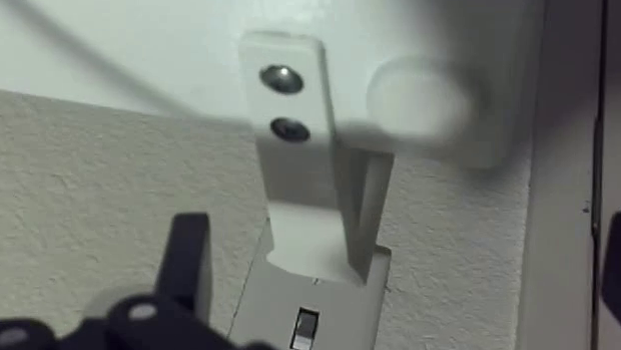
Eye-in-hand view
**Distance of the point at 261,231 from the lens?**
Close to 43 cm.

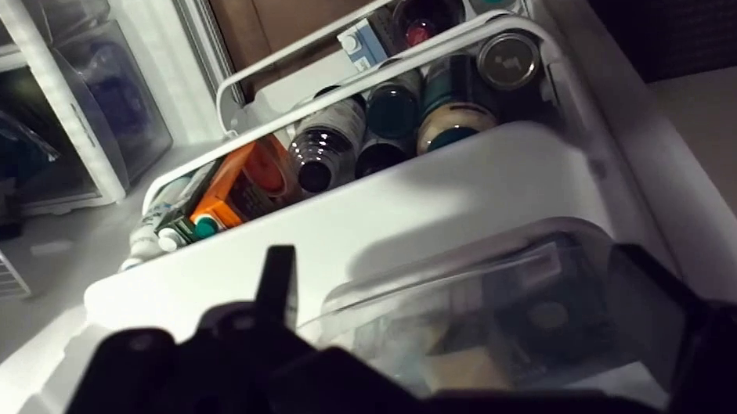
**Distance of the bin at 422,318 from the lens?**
Close to 34 cm.

